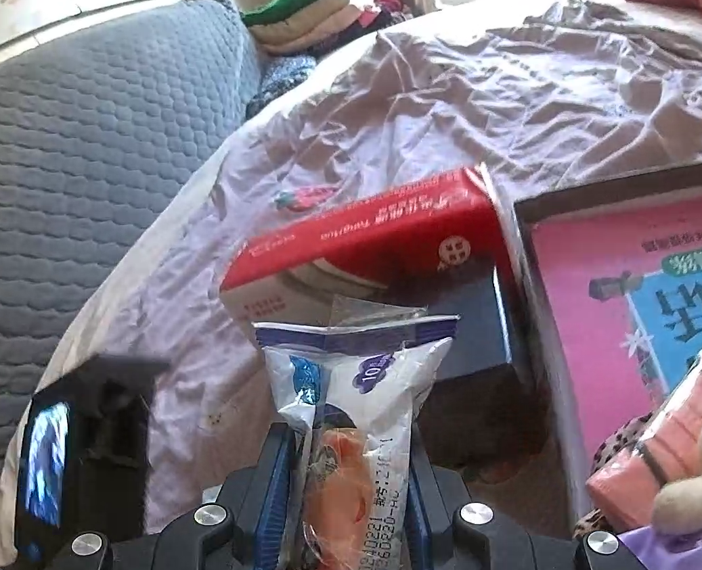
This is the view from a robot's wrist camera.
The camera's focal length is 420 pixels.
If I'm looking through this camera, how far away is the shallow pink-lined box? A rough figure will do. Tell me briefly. Somewhere near 9 inches.
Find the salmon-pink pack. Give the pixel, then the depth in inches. [667, 446], 4 inches
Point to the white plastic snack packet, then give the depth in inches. [349, 460], 4 inches
